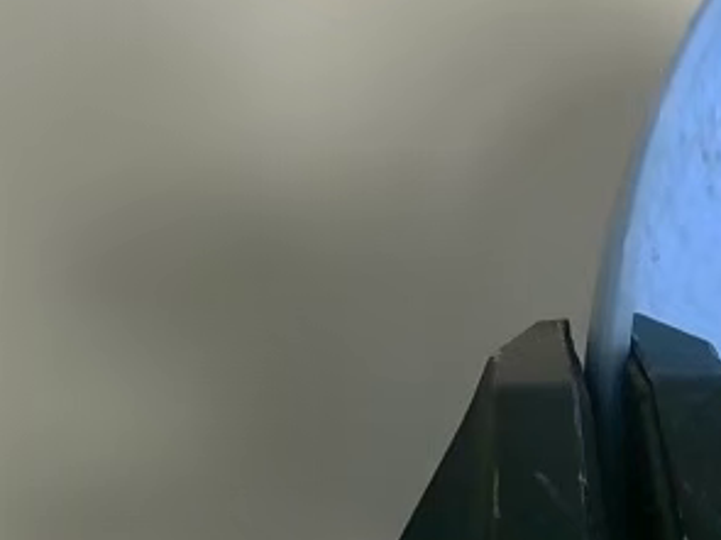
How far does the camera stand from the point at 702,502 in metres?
0.066

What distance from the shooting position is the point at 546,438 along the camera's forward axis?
7.2cm

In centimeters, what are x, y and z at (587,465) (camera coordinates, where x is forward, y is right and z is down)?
(7.0, 1.7, 1.5)

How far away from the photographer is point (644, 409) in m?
0.075

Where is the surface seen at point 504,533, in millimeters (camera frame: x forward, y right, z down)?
(65, 10, 18)

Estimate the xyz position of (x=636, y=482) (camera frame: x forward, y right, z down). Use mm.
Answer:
(74, 22, 17)

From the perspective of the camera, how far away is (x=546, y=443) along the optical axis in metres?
0.072

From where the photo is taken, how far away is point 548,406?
75mm

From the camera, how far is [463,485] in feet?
0.232

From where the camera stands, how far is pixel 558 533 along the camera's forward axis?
0.213 feet

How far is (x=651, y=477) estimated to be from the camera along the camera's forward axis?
70 millimetres

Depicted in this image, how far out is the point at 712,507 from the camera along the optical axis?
0.065 m
